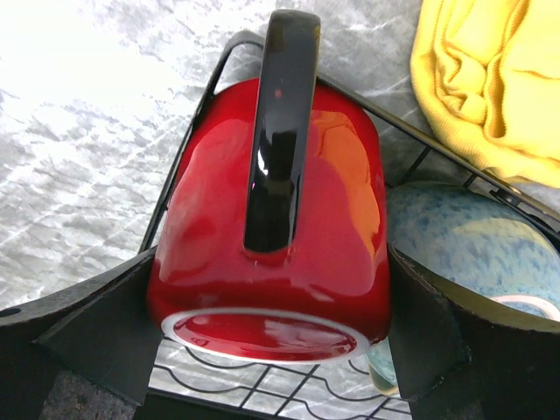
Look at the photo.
Query: Along the viewing direction, how far away is the spot at pixel (367, 402)?
Result: 32.1cm
Query: Checking: how far is the spot at pixel (416, 306) from my camera right now?
Result: 9.8cm
Query: How far away does the spot at pixel (224, 142) sit from the point where this was shot?
Result: 11.5cm
Query: Out of the spot at pixel (381, 292) and the spot at pixel (290, 402), which one is the farther away?
Result: the spot at pixel (290, 402)
Query: Work out whether the spot at pixel (481, 355) or the spot at pixel (287, 104) is the more distant one.
Result: the spot at pixel (287, 104)
Query: How much is the distance from the spot at pixel (224, 142) to the spot at pixel (381, 292)?
Result: 6.9cm
Query: How far is the spot at pixel (416, 306) to the spot at pixel (287, 104)?
Result: 6.7cm
